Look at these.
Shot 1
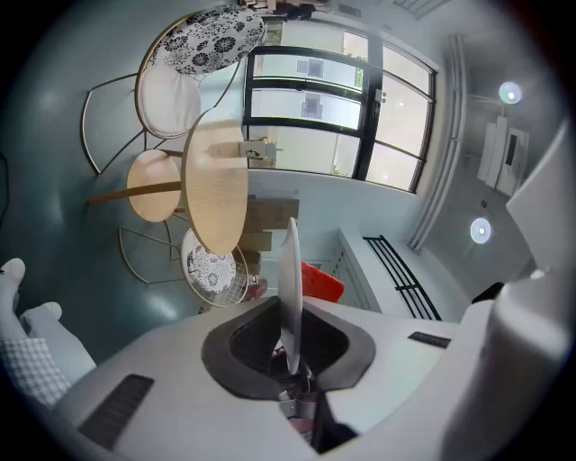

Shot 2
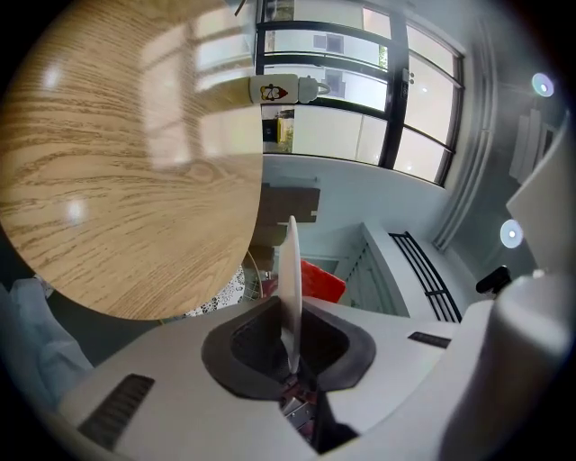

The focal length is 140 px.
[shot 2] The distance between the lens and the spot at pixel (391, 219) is 2.4 meters.
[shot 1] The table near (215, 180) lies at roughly 0.4 meters from the camera.
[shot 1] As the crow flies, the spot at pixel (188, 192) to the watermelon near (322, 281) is 0.3 meters.
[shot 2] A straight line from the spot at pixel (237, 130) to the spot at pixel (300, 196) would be 2.0 meters long.
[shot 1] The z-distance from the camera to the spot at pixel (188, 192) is 0.3 meters.
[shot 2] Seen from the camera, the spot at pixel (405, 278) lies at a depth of 1.5 meters.
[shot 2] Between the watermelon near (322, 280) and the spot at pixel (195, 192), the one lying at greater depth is the spot at pixel (195, 192).
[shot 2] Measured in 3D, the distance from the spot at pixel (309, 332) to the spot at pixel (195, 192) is 0.2 meters.
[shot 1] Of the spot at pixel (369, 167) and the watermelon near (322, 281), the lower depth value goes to the watermelon near (322, 281).
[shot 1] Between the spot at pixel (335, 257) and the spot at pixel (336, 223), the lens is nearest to the spot at pixel (336, 223).
